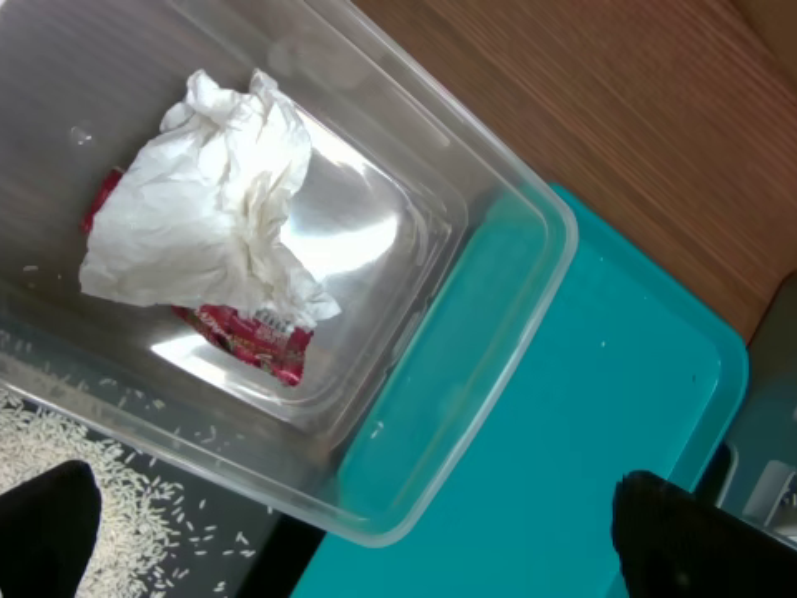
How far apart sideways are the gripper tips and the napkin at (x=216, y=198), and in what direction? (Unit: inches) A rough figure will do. 3 inches to the left
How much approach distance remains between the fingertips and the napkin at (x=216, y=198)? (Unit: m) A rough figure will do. 0.18 metres
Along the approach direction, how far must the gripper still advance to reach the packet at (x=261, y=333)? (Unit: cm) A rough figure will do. 17 centimetres
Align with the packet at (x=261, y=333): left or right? left
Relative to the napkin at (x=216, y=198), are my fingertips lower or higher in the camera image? lower
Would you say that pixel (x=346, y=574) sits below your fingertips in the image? yes
